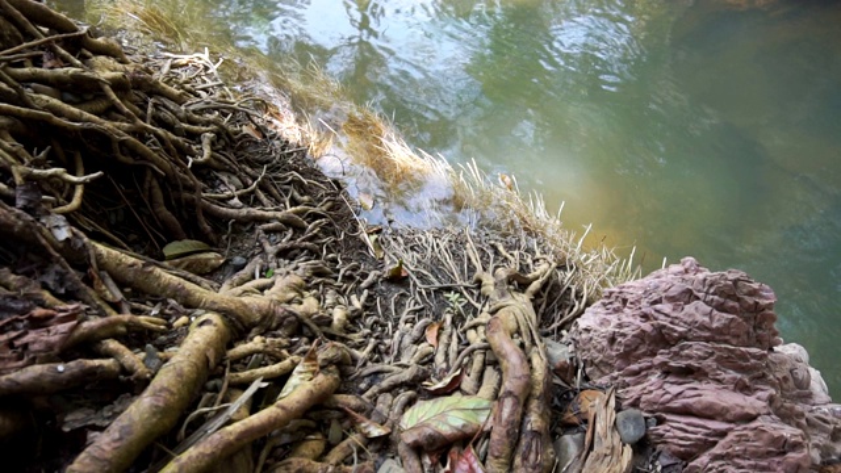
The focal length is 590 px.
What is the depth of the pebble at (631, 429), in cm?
66.1
